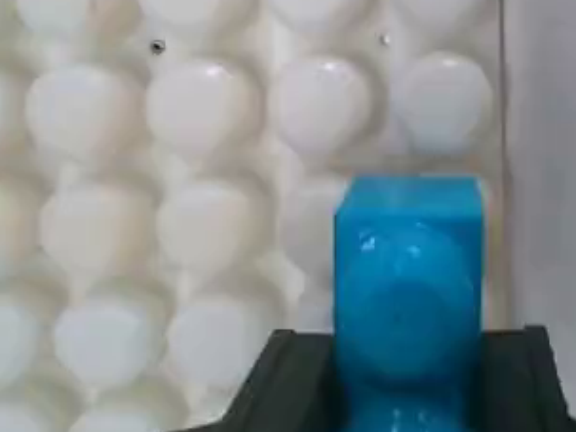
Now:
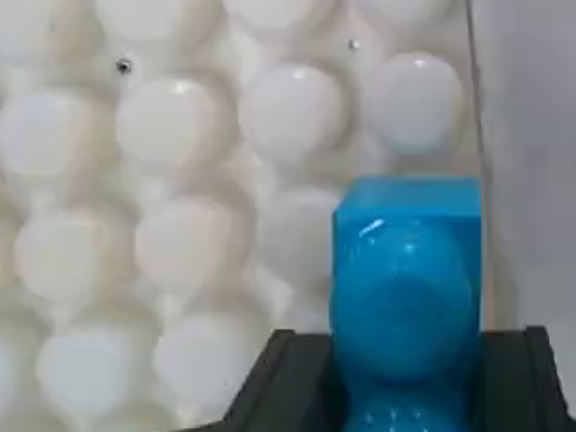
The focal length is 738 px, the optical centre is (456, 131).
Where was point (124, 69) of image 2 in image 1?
[158, 49]
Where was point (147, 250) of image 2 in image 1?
[168, 229]
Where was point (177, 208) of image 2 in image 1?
[201, 190]
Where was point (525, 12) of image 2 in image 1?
[557, 19]
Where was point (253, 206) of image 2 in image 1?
[275, 193]
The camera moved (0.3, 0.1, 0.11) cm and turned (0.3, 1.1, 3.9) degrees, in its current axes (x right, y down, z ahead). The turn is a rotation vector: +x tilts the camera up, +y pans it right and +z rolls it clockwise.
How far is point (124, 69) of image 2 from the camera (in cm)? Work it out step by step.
In image 1: (158, 49)
Lens distortion: small
Without the rotation = (158, 49) rotated by (-0.3, -1.1, -3.9) degrees = (137, 73)
Parallax in x = 137 - 124 = 13 px
Pixels from centre = 137 - 456 = -319 px
Depth = (focal length · move right - pixels from centre · move ahead) / parallax = (738 · 0.3 - (-319) · 0.11) / 13 = (221.4 - (-35.09)) / 13 = 256.49 / 13 = 19.7 cm
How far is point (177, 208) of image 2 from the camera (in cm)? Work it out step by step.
In image 1: (201, 190)
Lens distortion: small
Without the rotation = (201, 190) rotated by (-0.3, -1.1, -3.9) degrees = (190, 212)
Parallax in x = 190 - 177 = 13 px
Pixels from centre = 190 - 456 = -266 px
Depth = (focal length · move right - pixels from centre · move ahead) / parallax = (738 · 0.3 - (-266) · 0.11) / 13 = (221.4 - (-29.26)) / 13 = 250.66 / 13 = 19.3 cm
